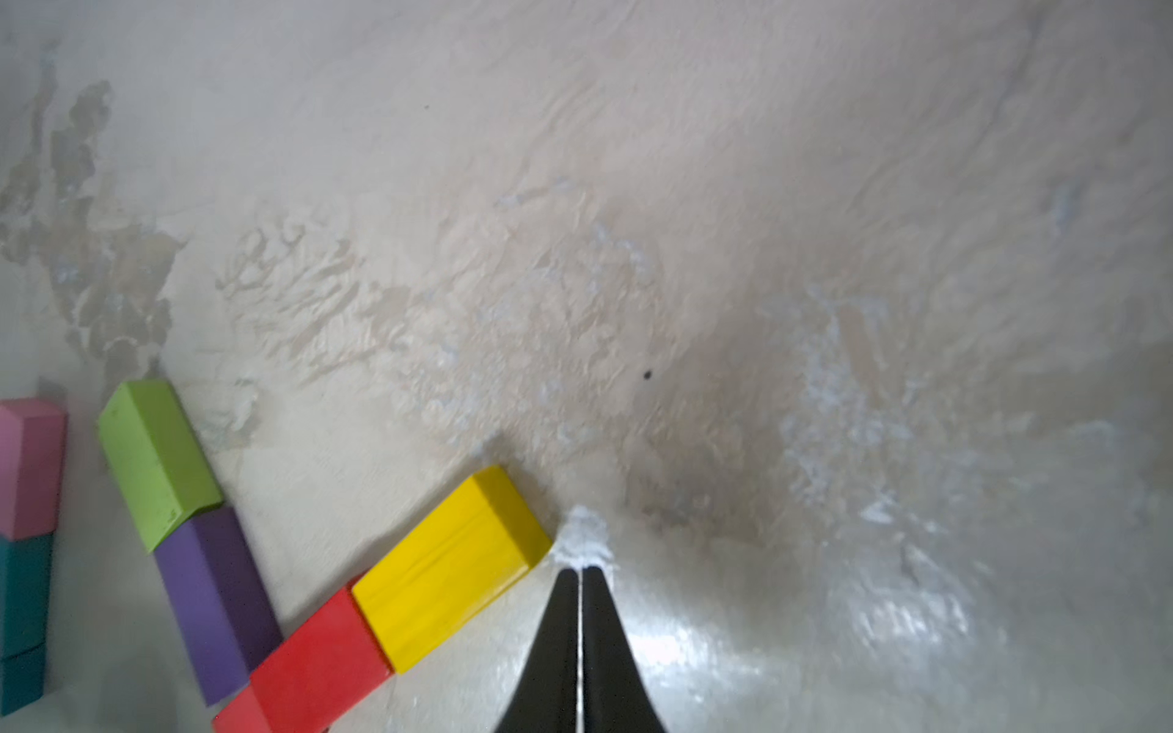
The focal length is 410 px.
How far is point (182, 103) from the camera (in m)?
0.174
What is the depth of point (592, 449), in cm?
11.7
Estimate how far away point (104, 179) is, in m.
0.195
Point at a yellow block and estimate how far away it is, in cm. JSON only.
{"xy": [478, 543], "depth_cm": 11.4}
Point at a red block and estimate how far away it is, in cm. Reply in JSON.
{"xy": [327, 667], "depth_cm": 13.3}
